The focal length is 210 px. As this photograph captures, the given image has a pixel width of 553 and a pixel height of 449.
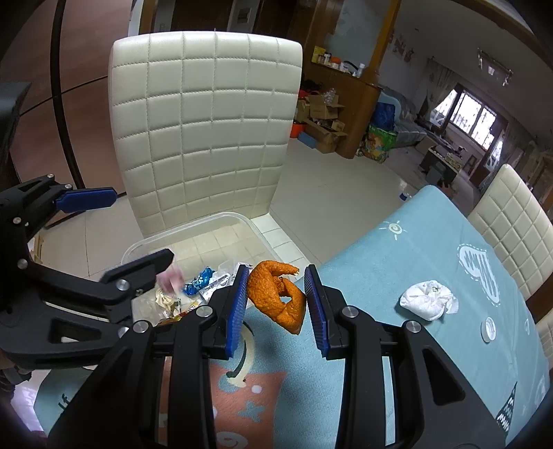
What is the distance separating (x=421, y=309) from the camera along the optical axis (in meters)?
0.165

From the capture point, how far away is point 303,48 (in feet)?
5.792

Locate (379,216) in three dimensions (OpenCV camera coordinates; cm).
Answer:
(81.7, -4.3, 155.2)

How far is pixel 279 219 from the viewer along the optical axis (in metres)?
1.306

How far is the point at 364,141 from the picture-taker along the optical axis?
2.194m

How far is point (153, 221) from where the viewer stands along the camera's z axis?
1.426 ft

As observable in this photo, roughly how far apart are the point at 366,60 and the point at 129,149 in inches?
95.40

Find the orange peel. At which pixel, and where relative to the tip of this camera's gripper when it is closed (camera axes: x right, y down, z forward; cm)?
(276, 296), offset (-0.1, -0.2, -3.4)

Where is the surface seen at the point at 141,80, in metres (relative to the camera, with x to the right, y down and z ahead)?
(-0.215, -0.227, 0.234)

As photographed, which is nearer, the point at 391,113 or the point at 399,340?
the point at 399,340

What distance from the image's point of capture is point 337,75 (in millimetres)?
1737

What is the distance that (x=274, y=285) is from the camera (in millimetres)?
99

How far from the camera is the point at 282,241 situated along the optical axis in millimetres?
616

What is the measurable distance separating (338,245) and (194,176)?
3.373 ft

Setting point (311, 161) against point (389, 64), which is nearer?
point (311, 161)

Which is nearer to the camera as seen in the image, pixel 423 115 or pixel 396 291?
pixel 396 291

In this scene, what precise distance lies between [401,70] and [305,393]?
191.45 inches

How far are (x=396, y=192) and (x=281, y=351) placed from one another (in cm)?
218.3
